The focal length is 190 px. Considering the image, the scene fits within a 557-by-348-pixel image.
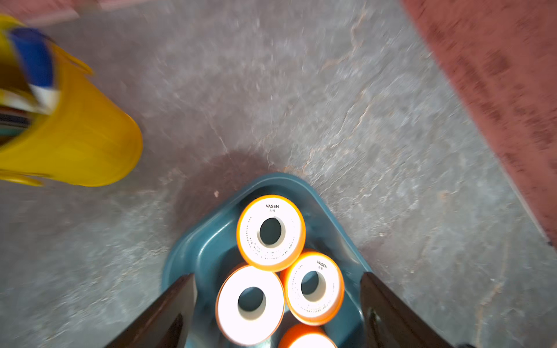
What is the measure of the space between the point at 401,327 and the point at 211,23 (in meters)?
0.37

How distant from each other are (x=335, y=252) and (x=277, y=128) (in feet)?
0.56

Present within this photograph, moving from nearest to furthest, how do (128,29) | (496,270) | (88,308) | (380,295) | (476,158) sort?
(380,295)
(88,308)
(128,29)
(496,270)
(476,158)

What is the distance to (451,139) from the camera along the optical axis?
0.34 meters

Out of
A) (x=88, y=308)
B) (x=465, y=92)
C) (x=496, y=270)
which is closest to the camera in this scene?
(x=88, y=308)

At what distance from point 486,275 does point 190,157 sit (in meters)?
0.46

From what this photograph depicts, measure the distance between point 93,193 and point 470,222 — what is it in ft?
1.73

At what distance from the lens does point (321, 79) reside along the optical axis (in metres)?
0.31

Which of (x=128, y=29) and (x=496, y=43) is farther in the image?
(x=496, y=43)

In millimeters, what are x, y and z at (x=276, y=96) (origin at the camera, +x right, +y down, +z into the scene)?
(0, -105, 288)

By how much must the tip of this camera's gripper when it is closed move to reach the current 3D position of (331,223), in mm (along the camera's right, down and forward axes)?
(56, -2, 103)

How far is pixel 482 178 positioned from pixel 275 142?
0.36 meters

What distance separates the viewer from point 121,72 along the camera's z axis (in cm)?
25.2

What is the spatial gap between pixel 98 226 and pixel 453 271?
47.1 cm

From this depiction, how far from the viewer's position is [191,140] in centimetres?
25.3

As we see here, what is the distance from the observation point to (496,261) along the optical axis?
0.30 meters

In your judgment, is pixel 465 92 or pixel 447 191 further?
pixel 465 92

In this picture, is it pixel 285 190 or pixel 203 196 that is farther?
pixel 203 196

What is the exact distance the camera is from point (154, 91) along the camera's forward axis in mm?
255

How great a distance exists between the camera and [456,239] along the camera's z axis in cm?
30.0

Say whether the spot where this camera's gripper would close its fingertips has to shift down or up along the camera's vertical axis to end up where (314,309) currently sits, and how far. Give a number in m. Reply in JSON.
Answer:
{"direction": "down", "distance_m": 0.092}

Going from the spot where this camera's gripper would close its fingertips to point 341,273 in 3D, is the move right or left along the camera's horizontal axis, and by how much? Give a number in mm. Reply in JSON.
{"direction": "right", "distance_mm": 75}

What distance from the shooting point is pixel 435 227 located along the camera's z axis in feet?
0.97

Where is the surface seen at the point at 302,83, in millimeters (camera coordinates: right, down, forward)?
(40, -127, 300)

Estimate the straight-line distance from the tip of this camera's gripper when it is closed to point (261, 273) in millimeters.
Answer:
127

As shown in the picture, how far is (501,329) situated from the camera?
285mm

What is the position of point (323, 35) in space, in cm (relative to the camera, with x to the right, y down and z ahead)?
(7.8, -21.3, 32.5)
